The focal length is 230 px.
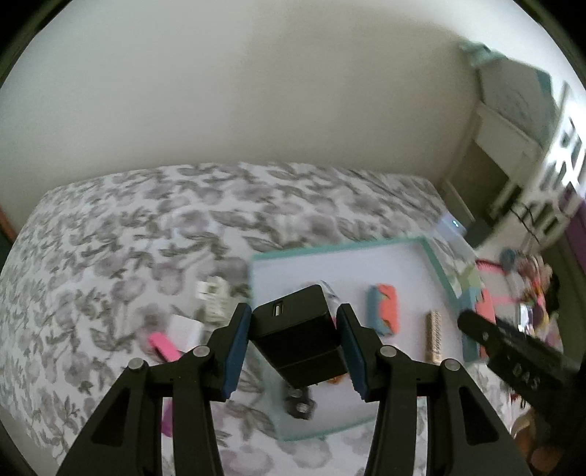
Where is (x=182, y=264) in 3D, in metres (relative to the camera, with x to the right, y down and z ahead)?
(-0.167, 0.019, 0.314)

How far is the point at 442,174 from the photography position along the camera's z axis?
0.55 meters

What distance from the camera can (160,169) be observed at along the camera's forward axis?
1.499 ft

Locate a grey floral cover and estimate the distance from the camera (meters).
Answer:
[146,234], 0.339 meters

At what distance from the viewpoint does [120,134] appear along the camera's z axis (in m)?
0.39

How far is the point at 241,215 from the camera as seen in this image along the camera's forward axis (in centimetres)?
36.1

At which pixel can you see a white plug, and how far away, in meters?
(212, 294), 0.247 meters

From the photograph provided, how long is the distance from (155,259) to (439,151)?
0.72 m

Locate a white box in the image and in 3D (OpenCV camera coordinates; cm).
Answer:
[184,329], at (-12.5, 9.1, 23.1)

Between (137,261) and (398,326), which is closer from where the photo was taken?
(398,326)

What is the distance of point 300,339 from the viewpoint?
0.10 meters

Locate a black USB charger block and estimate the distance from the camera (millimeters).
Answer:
[299, 342], 101 millimeters

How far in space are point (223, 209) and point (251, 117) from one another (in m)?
0.23

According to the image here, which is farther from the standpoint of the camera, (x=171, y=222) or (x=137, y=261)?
(x=171, y=222)

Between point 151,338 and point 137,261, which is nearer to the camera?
point 151,338

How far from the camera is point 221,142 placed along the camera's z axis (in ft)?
1.53

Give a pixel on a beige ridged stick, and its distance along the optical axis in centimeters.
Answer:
[434,335], 25.0 centimeters

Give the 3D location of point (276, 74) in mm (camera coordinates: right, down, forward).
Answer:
(-32, -364, 356)

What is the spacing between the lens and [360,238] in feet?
1.21

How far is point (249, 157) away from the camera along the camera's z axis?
50.1cm

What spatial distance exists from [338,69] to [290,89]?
0.374ft

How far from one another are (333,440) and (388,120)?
614mm
